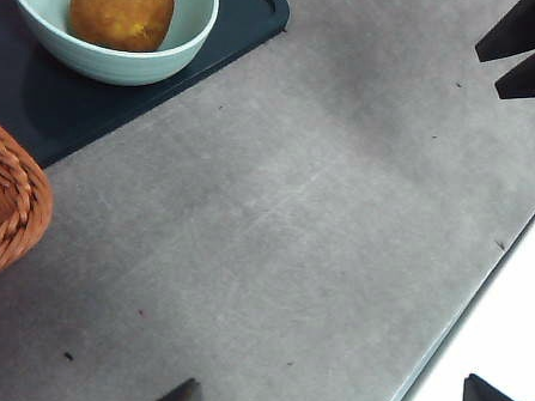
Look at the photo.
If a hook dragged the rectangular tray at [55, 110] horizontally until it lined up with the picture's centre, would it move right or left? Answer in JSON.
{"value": "right"}
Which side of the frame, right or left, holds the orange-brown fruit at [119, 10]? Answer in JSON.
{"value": "left"}
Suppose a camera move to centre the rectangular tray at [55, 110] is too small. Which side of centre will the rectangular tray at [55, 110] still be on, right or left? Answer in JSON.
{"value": "left"}
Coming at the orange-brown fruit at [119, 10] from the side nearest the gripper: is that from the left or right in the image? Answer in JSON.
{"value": "right"}
